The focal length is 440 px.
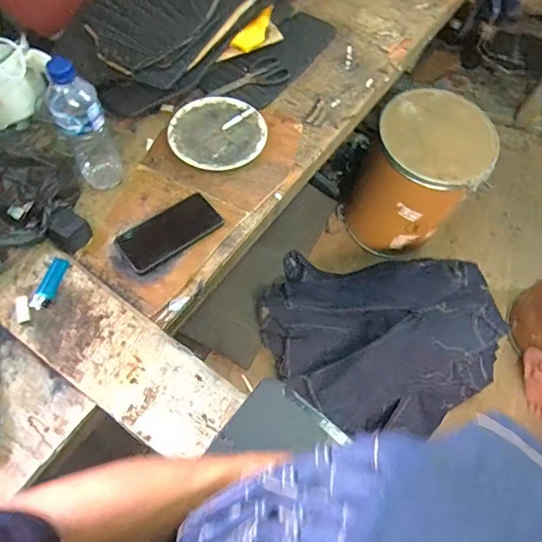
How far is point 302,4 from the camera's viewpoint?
102.5 centimetres

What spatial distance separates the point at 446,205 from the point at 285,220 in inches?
23.89

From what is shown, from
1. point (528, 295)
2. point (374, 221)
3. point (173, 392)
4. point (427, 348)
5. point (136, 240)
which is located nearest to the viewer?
point (173, 392)

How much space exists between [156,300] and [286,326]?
32.10 inches

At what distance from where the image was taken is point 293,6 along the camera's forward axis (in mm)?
1016

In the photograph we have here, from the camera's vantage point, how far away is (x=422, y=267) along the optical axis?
148.0 cm

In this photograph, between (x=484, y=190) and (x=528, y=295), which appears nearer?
(x=528, y=295)

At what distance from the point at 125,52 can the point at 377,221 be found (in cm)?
115.5

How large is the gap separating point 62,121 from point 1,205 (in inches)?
6.48

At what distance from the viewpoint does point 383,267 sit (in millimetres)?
1550

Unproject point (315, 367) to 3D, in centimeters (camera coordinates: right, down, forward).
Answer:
(14.3, 30.6, 141.3)

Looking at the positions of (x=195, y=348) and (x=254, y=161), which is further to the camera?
(x=195, y=348)

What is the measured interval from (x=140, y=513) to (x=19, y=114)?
731 mm

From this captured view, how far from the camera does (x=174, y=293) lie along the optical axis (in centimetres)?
67.7

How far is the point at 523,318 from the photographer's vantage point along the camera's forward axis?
58.90 inches

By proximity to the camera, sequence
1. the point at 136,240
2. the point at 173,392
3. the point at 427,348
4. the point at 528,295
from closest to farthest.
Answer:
1. the point at 173,392
2. the point at 136,240
3. the point at 427,348
4. the point at 528,295

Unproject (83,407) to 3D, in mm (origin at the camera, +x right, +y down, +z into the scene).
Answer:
(-250, 182, 594)

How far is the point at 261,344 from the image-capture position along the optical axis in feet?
4.89

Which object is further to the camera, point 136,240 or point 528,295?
point 528,295

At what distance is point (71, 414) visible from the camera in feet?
1.94

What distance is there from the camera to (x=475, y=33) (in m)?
1.85

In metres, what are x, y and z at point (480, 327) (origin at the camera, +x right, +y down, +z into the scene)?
(0.618, 0.167, 1.307)

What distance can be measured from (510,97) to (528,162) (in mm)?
346
